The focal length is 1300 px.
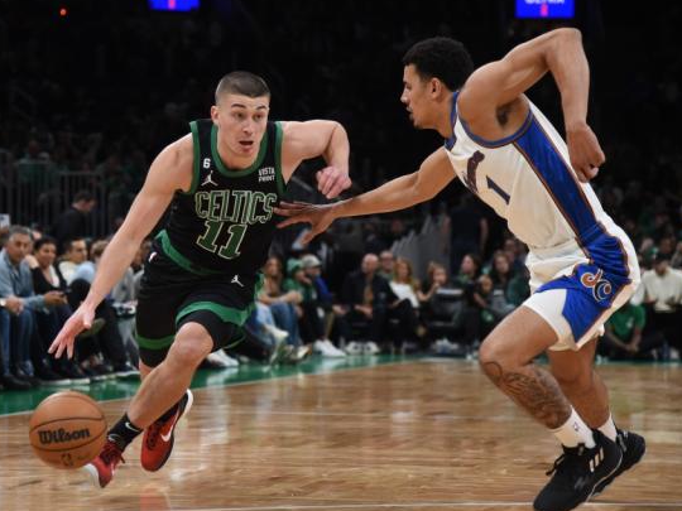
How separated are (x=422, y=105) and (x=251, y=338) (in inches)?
394

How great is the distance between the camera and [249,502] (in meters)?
5.69

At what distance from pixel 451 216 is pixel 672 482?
14.6 meters

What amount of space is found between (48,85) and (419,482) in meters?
18.2

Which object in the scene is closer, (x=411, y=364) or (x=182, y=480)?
(x=182, y=480)

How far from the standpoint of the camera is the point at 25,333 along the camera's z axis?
1177 cm

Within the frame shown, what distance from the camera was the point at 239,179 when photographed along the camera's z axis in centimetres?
614

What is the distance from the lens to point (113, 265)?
5814 mm

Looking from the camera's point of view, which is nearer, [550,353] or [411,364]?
[550,353]

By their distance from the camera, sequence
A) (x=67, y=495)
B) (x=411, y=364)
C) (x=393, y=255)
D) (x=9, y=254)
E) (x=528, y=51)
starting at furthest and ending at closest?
(x=393, y=255) → (x=411, y=364) → (x=9, y=254) → (x=67, y=495) → (x=528, y=51)

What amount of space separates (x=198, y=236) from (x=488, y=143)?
5.47 ft

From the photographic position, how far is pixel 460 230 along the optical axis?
20517mm

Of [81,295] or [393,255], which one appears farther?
[393,255]

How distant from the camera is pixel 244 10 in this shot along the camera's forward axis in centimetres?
2649

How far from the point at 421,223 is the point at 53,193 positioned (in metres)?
7.63

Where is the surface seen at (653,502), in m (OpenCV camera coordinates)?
(1.38, 1.10, 5.73)

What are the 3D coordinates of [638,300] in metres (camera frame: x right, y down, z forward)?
(3.89, 0.60, 16.95)

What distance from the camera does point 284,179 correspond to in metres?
6.29

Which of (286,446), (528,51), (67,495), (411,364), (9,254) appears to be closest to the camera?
(528,51)

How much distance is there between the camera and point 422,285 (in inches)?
761

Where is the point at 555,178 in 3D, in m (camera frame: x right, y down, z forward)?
(0.86, -0.31, 5.23)

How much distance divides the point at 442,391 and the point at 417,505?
6260 mm

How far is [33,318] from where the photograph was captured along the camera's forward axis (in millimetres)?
11836
